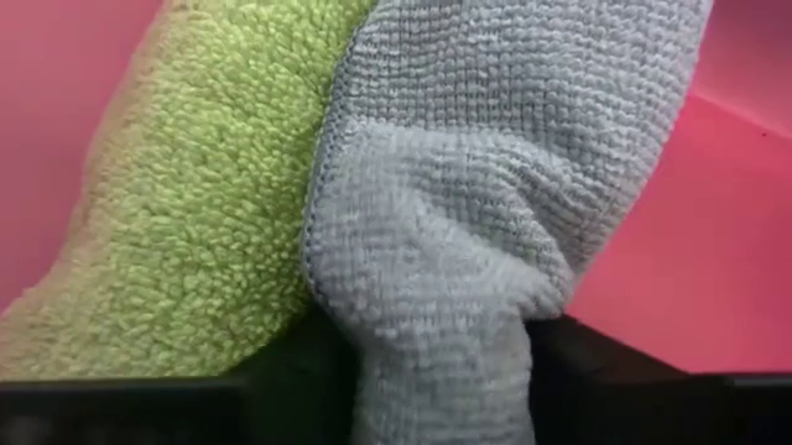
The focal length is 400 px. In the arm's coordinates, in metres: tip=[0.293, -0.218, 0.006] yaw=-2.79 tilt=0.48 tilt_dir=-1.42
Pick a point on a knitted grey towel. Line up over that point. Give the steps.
Knitted grey towel: pixel (496, 211)
Going straight down, the gripper lands at: (431, 290)
Offset right in the picture ≈ 0.005 m
Offset up in the picture ≈ 0.016 m
Picture right, in the arm's axes = (cos(yaw), sin(yaw)) = (cos(-2.79), sin(-2.79)) = (-0.939, -0.344)
Picture up, in the arm's axes = (-sin(yaw), cos(yaw)) = (0.344, -0.939)
Move = offset right × picture right + offset up × picture up = 0.005 × (-0.939, -0.344) + 0.016 × (0.344, -0.939) = (0.001, -0.017) m
Goal = tip + move = (0.293, -0.218) + (0.001, -0.017) = (0.294, -0.235) m
Distance to move = √(0.001² + (-0.017)²) = 0.017 m
Lined up to begin with (within 0.02 m)? 0.017 < 0.02, so yes
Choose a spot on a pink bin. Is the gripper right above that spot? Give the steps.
Pink bin: pixel (644, 272)
Going straight down, the gripper lands at: (431, 290)
Offset right in the picture ≈ 0.077 m
Offset up in the picture ≈ 0.005 m
Picture right, in the arm's axes = (cos(yaw), sin(yaw)) = (cos(-2.79), sin(-2.79)) = (-0.939, -0.344)
Picture up, in the arm's axes = (-sin(yaw), cos(yaw)) = (0.344, -0.939)
Move = offset right × picture right + offset up × picture up = 0.077 × (-0.939, -0.344) + 0.005 × (0.344, -0.939) = (-0.071, -0.031) m
Goal = tip + move = (0.293, -0.218) + (-0.071, -0.031) = (0.222, -0.249) m
Distance to move = √((-0.071)² + (-0.031)²) = 0.077 m
Lined up (within 0.02 m)? 0.077 ≥ 0.02, so no
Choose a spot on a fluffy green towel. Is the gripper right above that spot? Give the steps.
Fluffy green towel: pixel (197, 211)
Going straight down, the gripper lands at: (431, 290)
Offset right in the picture ≈ -0.052 m
Offset up in the picture ≈ 0.017 m
Picture right, in the arm's axes = (cos(yaw), sin(yaw)) = (cos(-2.79), sin(-2.79)) = (-0.939, -0.344)
Picture up, in the arm's axes = (-sin(yaw), cos(yaw)) = (0.344, -0.939)
Move = offset right × picture right + offset up × picture up = -0.052 × (-0.939, -0.344) + 0.017 × (0.344, -0.939) = (0.055, 0.002) m
Goal = tip + move = (0.293, -0.218) + (0.055, 0.002) = (0.348, -0.216) m
Distance to move = √(0.055² + 0.002²) = 0.055 m
Lined up (within 0.02 m)? 0.055 ≥ 0.02, so no
